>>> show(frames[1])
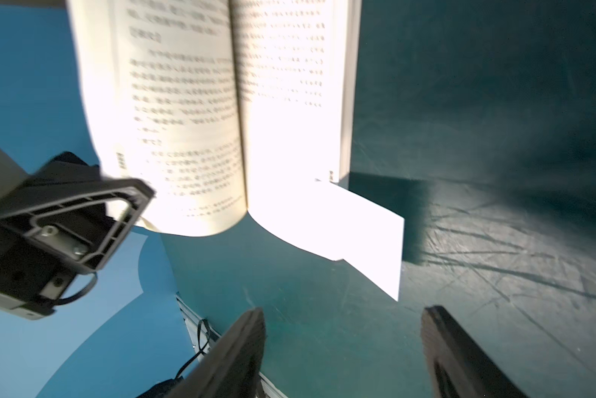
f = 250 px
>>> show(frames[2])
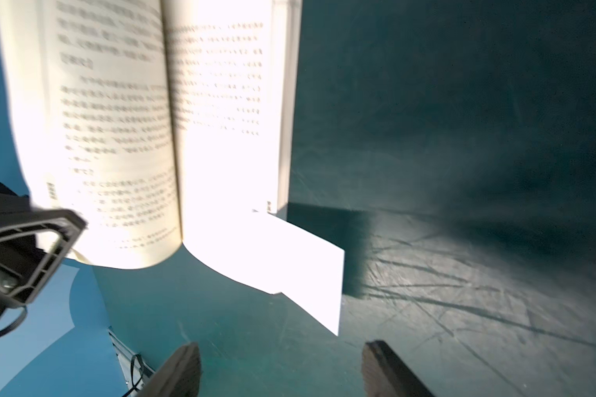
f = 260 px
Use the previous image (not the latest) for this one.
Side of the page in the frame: left.
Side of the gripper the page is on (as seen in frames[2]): left
